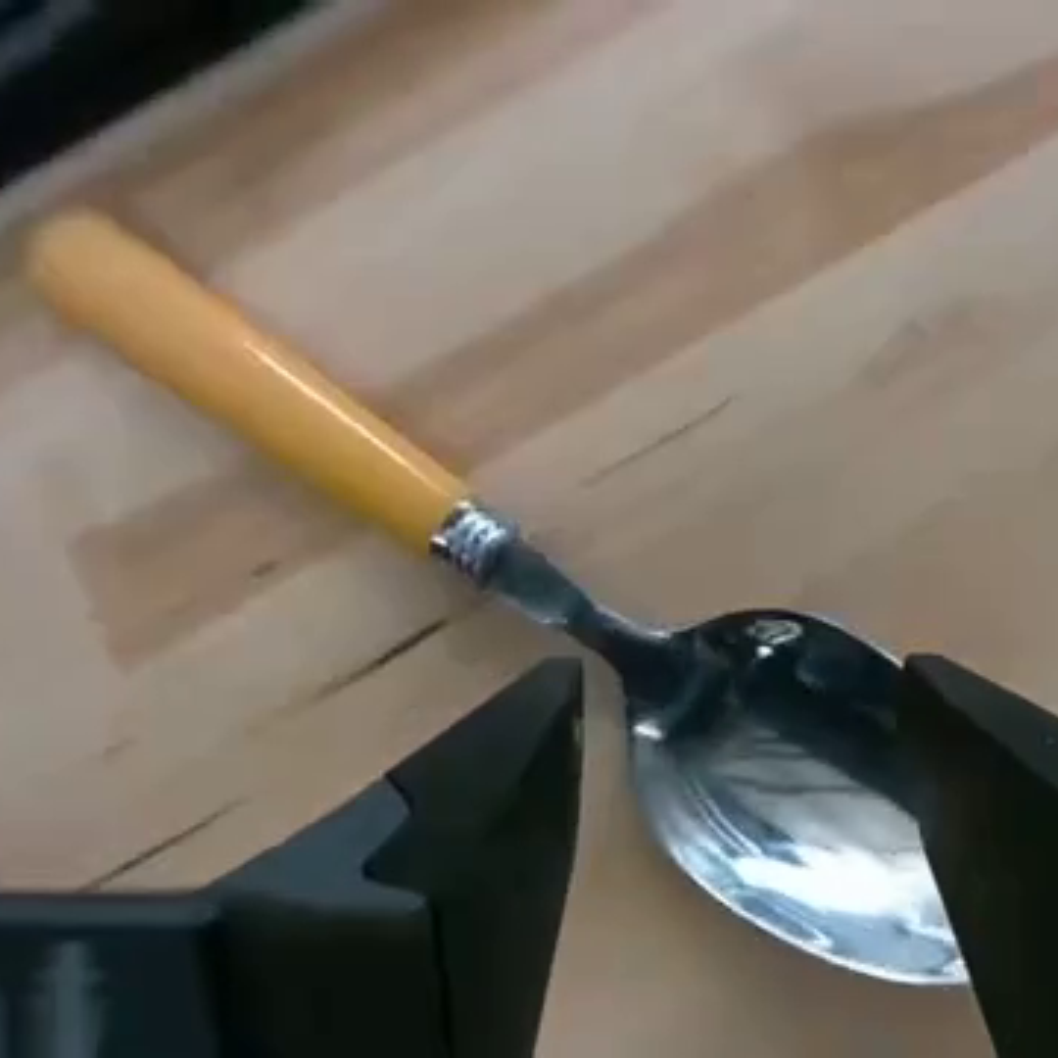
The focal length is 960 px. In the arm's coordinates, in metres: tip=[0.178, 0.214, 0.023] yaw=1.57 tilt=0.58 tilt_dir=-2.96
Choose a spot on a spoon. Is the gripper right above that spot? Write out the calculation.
Spoon: at (756, 689)
Spot straight below the gripper: (760, 711)
Error right in the image ≈ -0.001 m
Error up in the image ≈ 0.003 m
Image right, in the arm's axes = (cos(yaw), sin(yaw)) = (cos(1.57), sin(1.57)) = (0.001, 1.000)
Image up, in the arm's axes = (-sin(yaw), cos(yaw)) = (-1.000, 0.001)
Move = error right × image right + error up × image up = -0.001 × (0.001, 1.000) + 0.003 × (-1.000, 0.001) = (-0.003, -0.001) m
New position = tip + move = (0.178, 0.214) + (-0.003, -0.001) = (0.175, 0.213) m
Length of the move = √((-0.003)² + (-0.001)²) = 0.003 m
Lined up (within 0.02 m)? 0.003 < 0.02, so yes
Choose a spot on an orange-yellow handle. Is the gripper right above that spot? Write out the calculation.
Orange-yellow handle: at (110, 280)
Spot straight below the gripper: (760, 711)
Error right in the image ≈ -0.104 m
Error up in the image ≈ 0.069 m
Image right, in the arm's axes = (cos(yaw), sin(yaw)) = (cos(1.57), sin(1.57)) = (0.001, 1.000)
Image up, in the arm's axes = (-sin(yaw), cos(yaw)) = (-1.000, 0.001)
Move = error right × image right + error up × image up = -0.104 × (0.001, 1.000) + 0.069 × (-1.000, 0.001) = (-0.069, -0.104) m
New position = tip + move = (0.178, 0.214) + (-0.069, -0.104) = (0.109, 0.110) m
Length of the move = √((-0.069)² + (-0.104)²) = 0.125 m
Lined up (within 0.02 m)? 0.125 ≥ 0.02, so no
